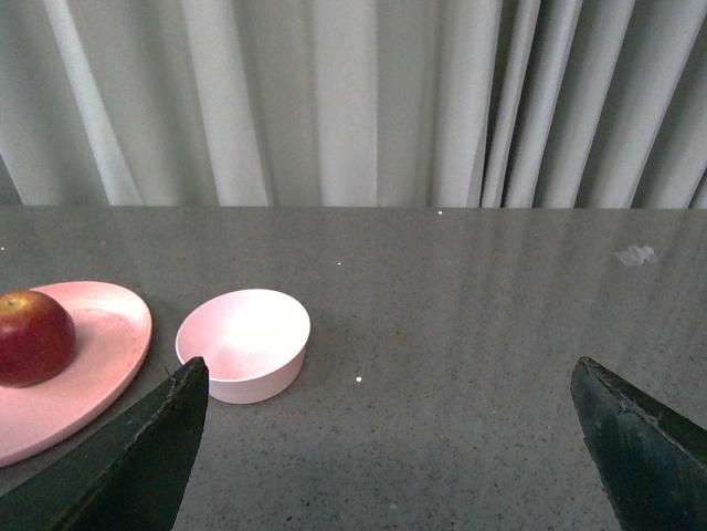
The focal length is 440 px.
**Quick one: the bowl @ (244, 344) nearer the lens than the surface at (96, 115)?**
Yes

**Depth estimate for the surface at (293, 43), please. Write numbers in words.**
Six hundred eleven millimetres

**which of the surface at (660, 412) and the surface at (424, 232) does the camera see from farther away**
The surface at (424, 232)

